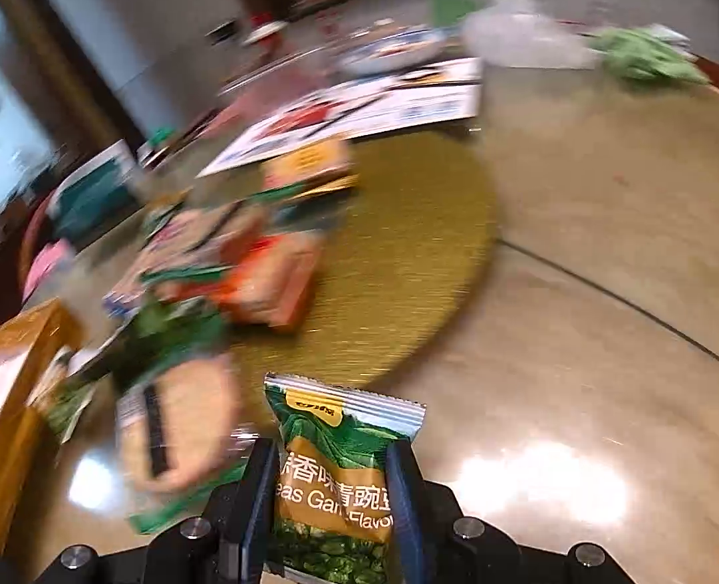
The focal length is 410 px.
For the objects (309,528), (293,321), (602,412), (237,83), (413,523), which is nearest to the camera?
(413,523)

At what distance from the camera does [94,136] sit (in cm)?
138.1

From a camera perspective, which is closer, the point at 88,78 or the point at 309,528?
the point at 309,528

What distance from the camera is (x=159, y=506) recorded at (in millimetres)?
144

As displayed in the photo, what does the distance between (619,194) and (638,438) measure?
6.69 inches

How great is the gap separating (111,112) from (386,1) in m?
1.245

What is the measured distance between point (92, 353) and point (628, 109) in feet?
1.573

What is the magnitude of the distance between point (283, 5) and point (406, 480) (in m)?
1.740

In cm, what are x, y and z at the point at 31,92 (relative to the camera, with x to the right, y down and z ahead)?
(-131.7, -89.7, 114.4)

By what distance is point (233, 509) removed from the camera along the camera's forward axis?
0.078 m

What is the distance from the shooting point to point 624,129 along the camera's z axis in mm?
281

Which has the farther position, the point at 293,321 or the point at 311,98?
the point at 311,98

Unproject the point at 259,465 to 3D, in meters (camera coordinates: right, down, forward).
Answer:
(-0.026, 0.045, 0.097)

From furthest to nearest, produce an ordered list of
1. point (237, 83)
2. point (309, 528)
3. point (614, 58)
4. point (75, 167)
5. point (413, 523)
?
point (75, 167), point (237, 83), point (614, 58), point (309, 528), point (413, 523)

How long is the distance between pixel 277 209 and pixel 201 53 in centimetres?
169.7

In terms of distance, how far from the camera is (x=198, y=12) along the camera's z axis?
1.342 meters

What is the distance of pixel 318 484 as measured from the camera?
104mm

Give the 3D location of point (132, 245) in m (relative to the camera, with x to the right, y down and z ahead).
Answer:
(-0.300, -0.070, 0.485)

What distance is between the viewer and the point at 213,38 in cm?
64.5

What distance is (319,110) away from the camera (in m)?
0.475

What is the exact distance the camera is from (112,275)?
0.446 metres

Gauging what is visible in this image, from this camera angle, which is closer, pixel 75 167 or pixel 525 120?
pixel 525 120

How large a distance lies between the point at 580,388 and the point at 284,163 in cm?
27.4
